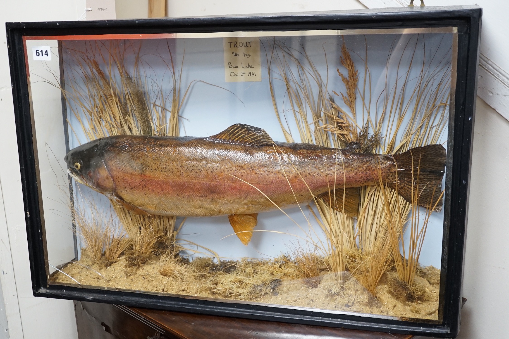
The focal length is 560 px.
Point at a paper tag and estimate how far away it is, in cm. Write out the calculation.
Pixel: (242, 59)
Edge pixels: (239, 37), (244, 81)
Apparent size = sqrt((244 - 239)**2 + (81 - 37)**2) = 44 px
True size ~ 7.3 cm
Distance = focal length * true size / apparent size = 560 * 7.3 / 44 = 92.9 cm
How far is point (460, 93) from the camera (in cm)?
79.6
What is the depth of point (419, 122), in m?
0.907
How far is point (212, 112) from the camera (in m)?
0.992
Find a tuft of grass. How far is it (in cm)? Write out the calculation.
Pixel: (373, 134)
Edge pixels: (343, 41), (373, 293)
Apparent size = sqrt((373 - 343)**2 + (293 - 41)**2) = 254 px
True size ~ 42.1 cm
Distance = focal length * true size / apparent size = 560 * 42.1 / 254 = 92.8 cm
